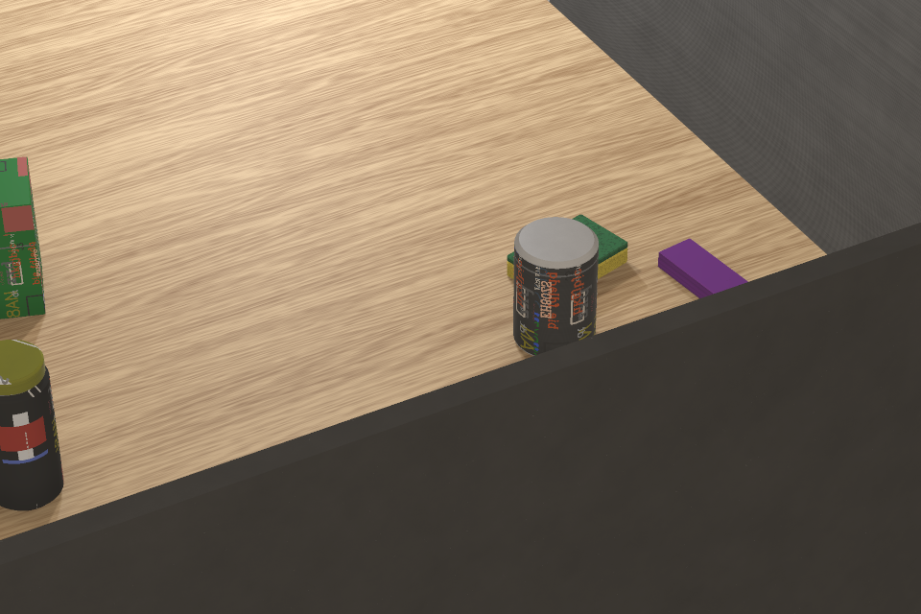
the surface at (531,306) distance from lens (m) ... 2.18
distance from the can at (554,284) to the surface at (530,256) (m) ... 0.03
real distance the block at (697,269) to the surface at (549,509) (m) ... 0.66
the surface at (546,228) z-depth (m) ... 2.18
the surface at (530,256) depth (m) ... 2.15
nearer of the can at (554,284) and the surface at (852,242) ... can at (554,284)
measured depth of the surface at (614,304) (m) ... 2.27
